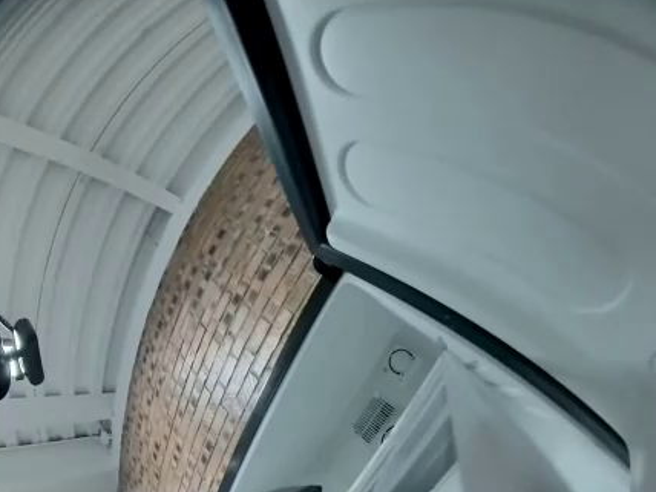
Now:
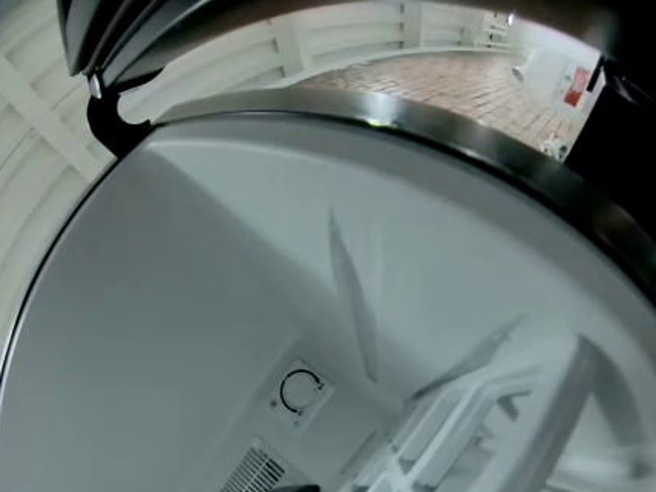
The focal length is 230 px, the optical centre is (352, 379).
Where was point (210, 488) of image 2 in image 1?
[348, 423]
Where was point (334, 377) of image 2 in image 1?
[421, 353]
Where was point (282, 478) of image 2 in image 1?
[392, 413]
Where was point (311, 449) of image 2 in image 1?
[410, 395]
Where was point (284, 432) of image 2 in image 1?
[393, 386]
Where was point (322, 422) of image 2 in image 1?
[415, 379]
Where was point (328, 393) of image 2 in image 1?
[418, 361]
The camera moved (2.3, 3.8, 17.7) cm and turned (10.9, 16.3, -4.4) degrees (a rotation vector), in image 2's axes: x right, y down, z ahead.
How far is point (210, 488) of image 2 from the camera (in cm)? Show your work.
Match in image 1: (348, 423)
Lens distortion: too large to triangulate
Estimated depth ≈ 23.5 cm
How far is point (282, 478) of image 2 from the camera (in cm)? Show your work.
Match in image 1: (392, 413)
Lens distortion: too large to triangulate
Estimated depth ≈ 22.9 cm
